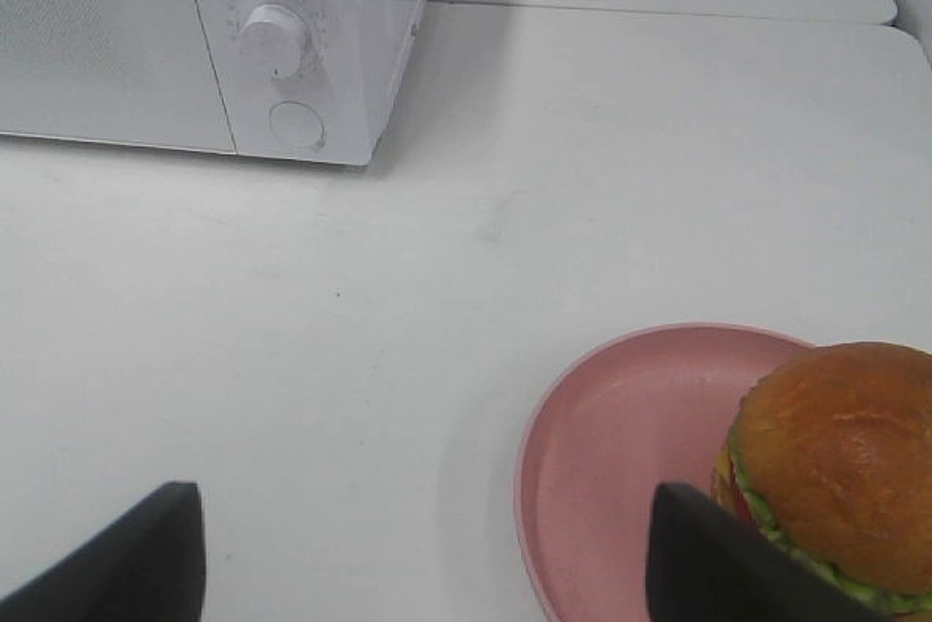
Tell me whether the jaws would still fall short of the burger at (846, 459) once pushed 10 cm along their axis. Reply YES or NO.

YES

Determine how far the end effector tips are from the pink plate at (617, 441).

roughly 29.3 cm

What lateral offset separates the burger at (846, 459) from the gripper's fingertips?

16.0 cm right

